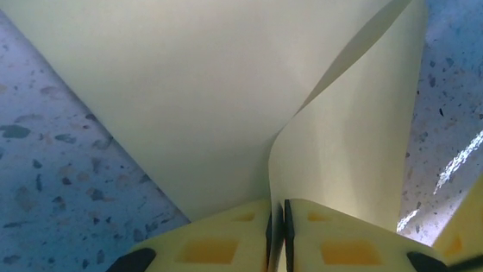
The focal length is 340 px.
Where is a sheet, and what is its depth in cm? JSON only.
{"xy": [216, 31], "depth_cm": 8.4}
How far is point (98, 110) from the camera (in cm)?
7.6
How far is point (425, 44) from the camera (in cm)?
10.9
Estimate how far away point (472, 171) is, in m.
0.122
